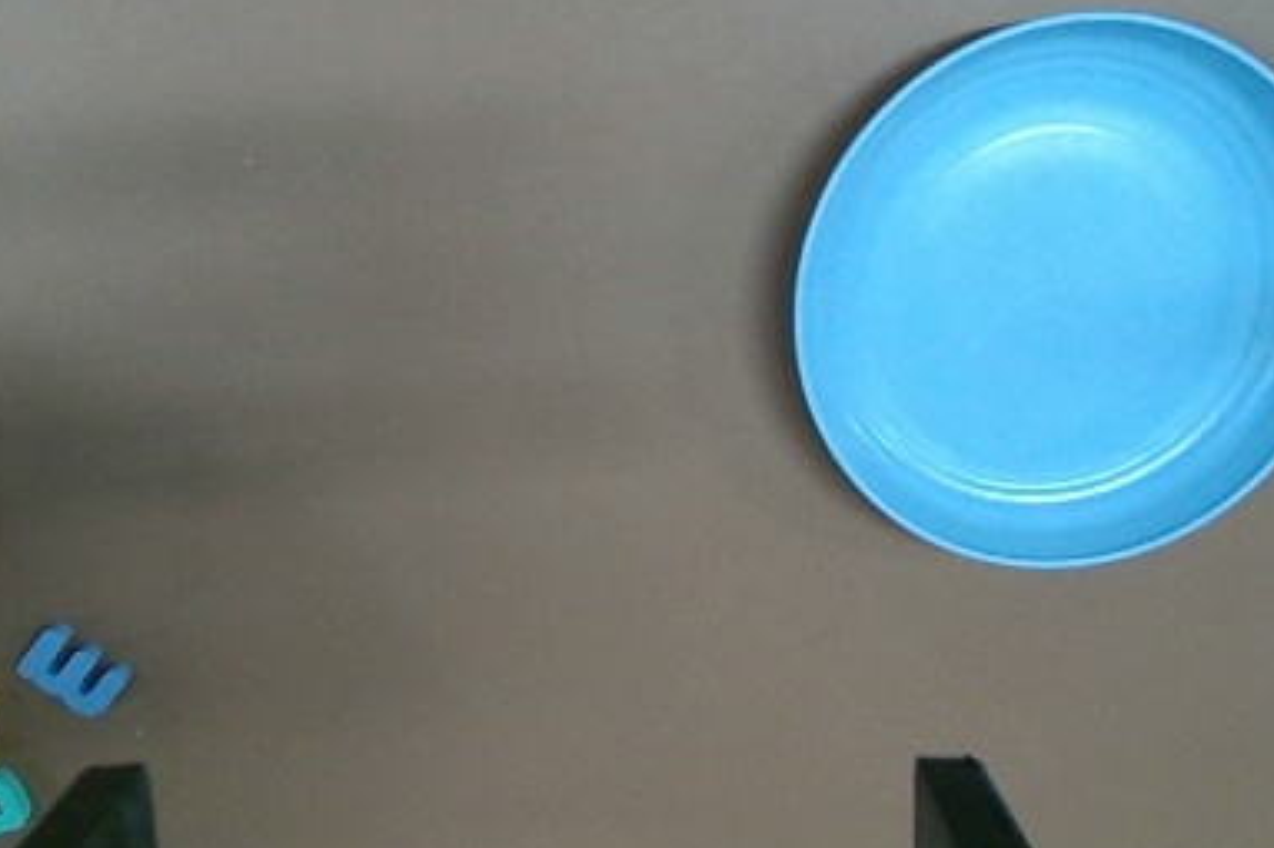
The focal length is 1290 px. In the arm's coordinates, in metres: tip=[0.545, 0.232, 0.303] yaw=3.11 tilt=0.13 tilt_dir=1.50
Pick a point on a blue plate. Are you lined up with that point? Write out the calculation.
Blue plate: at (1086, 257)
Going straight down, the gripper lands at: (587, 267)
Error right in the image ≈ 0.179 m
Error up in the image ≈ 0.002 m
Image right, in the arm's axes = (cos(yaw), sin(yaw)) = (cos(3.11), sin(3.11)) = (-1.000, 0.032)
Image up, in the arm's axes = (-sin(yaw), cos(yaw)) = (-0.032, -1.000)
Move = error right × image right + error up × image up = 0.179 × (-1.000, 0.032) + 0.002 × (-0.032, -1.000) = (-0.179, 0.004) m
Target = tip + move = (0.545, 0.232) + (-0.179, 0.004) = (0.366, 0.236) m
Length of the move = √((-0.179)² + 0.004²) = 0.179 m
Lined up (within 0.02 m)? 0.179 ≥ 0.02, so no
